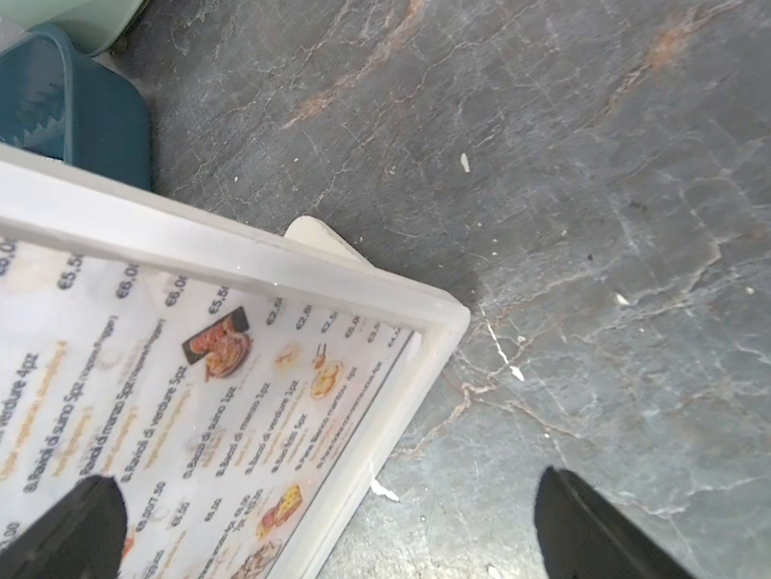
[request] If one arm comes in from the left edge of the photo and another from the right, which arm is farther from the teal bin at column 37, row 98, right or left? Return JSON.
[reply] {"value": "right"}
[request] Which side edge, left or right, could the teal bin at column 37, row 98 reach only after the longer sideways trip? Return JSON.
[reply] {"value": "right"}
